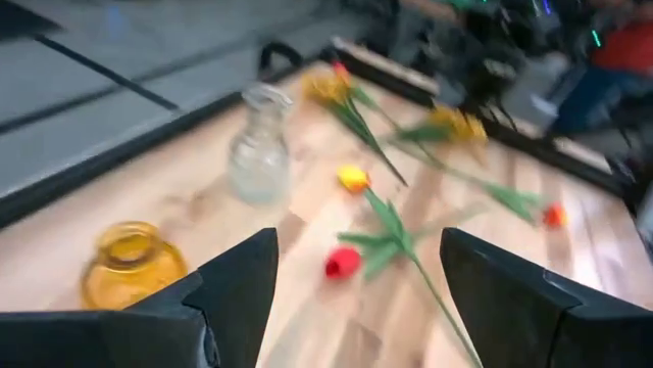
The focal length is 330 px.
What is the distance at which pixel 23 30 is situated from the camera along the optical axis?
6.920 ft

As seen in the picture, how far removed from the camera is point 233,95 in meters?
0.560

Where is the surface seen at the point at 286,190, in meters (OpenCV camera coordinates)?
(-0.059, 0.004, 0.446)

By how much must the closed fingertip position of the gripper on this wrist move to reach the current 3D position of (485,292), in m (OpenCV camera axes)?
(0.028, 0.007, -0.029)

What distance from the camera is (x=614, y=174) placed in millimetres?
709

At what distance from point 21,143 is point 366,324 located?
6.038ft

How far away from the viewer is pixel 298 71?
70.7 centimetres

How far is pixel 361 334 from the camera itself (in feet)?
1.070

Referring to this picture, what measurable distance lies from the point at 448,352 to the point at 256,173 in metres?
0.277

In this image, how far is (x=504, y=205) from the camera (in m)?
0.549

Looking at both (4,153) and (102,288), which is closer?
(102,288)

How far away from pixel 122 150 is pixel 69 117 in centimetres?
167.0

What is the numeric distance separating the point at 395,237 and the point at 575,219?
386 mm

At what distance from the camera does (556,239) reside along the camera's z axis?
1.701ft

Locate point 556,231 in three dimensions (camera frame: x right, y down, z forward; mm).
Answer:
(369, 72, 534)

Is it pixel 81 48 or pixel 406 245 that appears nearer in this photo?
pixel 406 245

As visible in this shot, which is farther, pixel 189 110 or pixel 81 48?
pixel 81 48

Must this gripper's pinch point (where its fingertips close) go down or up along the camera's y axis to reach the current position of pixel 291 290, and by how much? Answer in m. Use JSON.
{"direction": "down", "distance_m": 0.087}

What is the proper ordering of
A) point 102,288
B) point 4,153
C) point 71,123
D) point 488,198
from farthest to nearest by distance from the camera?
point 71,123 > point 4,153 > point 488,198 > point 102,288

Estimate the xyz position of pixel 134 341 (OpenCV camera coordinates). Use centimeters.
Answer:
(-2.4, 1.9, 4.1)

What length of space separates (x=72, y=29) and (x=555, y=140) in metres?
2.929

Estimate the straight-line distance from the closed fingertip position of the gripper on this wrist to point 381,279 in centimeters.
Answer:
28.8

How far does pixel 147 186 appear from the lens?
39.0 cm

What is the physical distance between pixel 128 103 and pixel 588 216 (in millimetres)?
2101

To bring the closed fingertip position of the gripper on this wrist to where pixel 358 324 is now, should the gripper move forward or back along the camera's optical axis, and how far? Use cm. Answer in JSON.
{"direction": "forward", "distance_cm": 22.4}

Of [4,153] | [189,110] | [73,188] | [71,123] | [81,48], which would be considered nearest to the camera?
[73,188]

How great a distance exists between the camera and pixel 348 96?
2.053 feet
